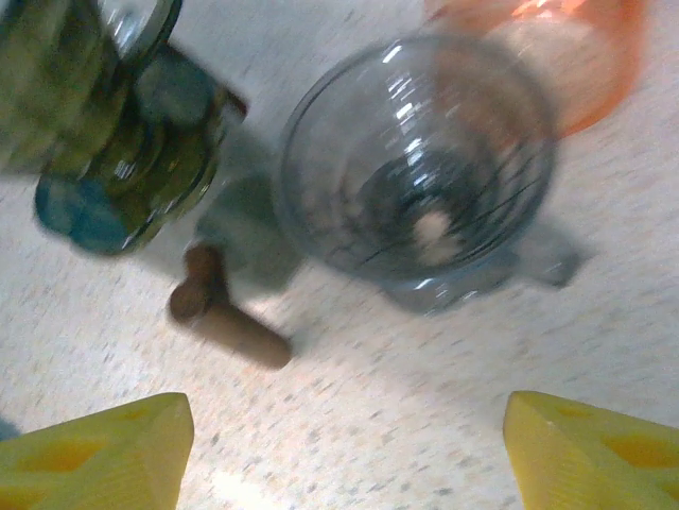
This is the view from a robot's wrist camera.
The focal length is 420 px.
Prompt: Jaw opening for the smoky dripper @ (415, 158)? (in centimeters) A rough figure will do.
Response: 10 centimeters

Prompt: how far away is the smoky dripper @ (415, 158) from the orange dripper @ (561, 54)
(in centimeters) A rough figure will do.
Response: 12 centimeters

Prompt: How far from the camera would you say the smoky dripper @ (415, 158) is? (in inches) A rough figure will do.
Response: 8 inches

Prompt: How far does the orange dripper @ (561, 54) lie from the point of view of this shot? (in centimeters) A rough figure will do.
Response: 23 centimeters

